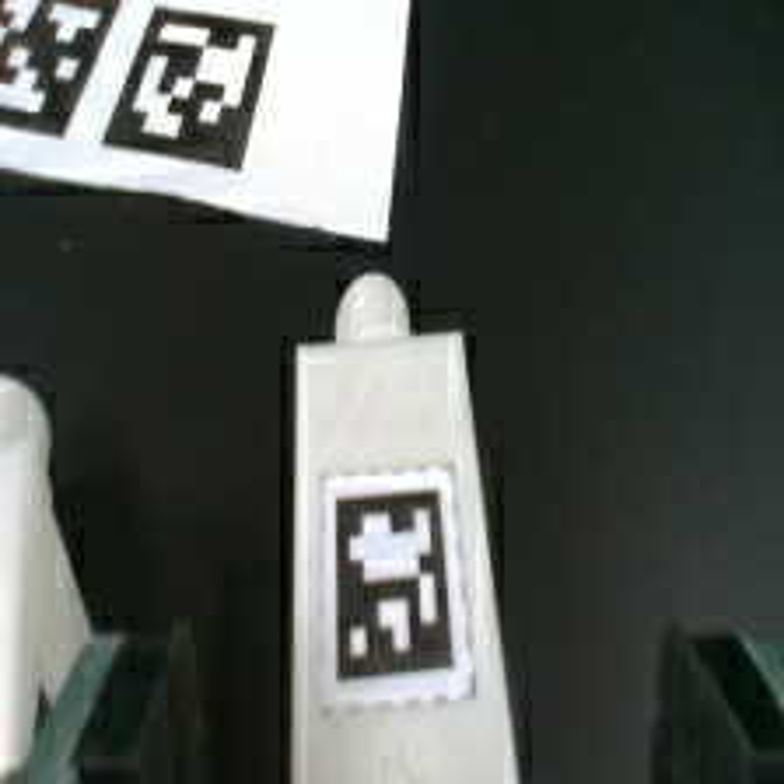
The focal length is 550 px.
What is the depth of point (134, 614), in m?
0.130
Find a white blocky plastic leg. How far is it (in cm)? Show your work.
Location: (397, 663)
Endpoints: (295, 530), (484, 530)
Span in pixels = 484 − 295 = 189 px
Actual span ≈ 3.5 cm
Depth = focal length × actual span ÷ span in pixels = 550 × 3.5 ÷ 189 = 10.2 cm
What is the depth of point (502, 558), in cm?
13.8
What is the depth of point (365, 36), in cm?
21.3
